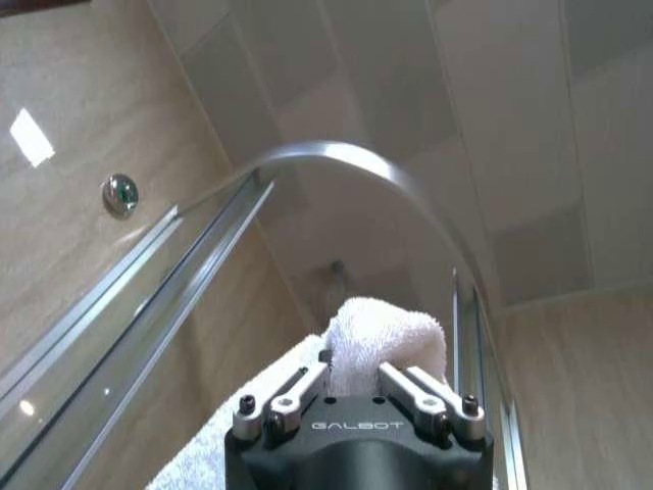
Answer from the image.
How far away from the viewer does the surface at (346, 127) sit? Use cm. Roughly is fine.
Approximately 124 cm.

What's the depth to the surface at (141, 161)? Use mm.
Somewhere near 1115 mm.

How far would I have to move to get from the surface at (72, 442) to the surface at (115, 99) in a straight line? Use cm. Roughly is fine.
Roughly 93 cm.

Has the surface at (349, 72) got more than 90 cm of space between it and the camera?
yes

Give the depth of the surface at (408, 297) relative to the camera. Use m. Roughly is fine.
Somewhere near 1.49 m.

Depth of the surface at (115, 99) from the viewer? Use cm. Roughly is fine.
Looks like 108 cm.

